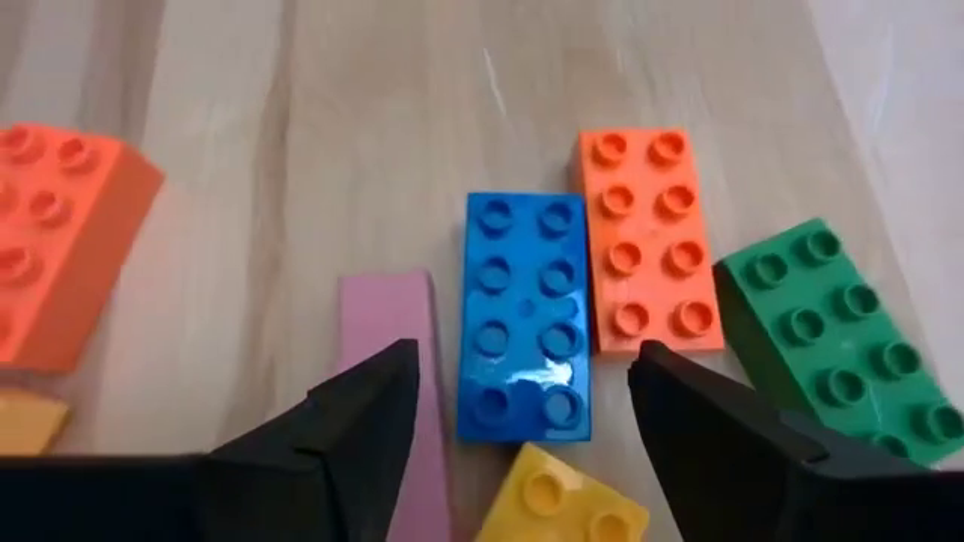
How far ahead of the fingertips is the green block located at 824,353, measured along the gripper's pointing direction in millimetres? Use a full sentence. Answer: The axial distance from the jaws to the green block located at 824,353 is 10 millimetres.
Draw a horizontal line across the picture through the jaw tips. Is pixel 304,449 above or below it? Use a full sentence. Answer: In the picture, pixel 304,449 is below the jaw tips.
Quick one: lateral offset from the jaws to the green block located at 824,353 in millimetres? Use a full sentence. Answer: To line the gripper up with the green block located at 824,353, it needs to move 74 millimetres to the right.
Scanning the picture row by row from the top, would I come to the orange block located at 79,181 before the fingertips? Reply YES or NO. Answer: YES.
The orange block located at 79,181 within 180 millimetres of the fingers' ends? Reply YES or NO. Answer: YES
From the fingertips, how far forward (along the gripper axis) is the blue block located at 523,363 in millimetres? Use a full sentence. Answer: Depth-wise, along the approach, the blue block located at 523,363 lies in front of the fingers by 7 millimetres.
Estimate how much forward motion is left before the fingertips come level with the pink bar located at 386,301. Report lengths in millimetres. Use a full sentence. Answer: In the pointing direction, the distance still to close between the jaws and the pink bar located at 386,301 is 21 millimetres.
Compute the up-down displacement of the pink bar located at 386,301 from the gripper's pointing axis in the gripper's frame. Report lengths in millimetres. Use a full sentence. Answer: In end-effector coordinates, the vertical delta from the gripper's pointing axis to the pink bar located at 386,301 is 4 millimetres up.
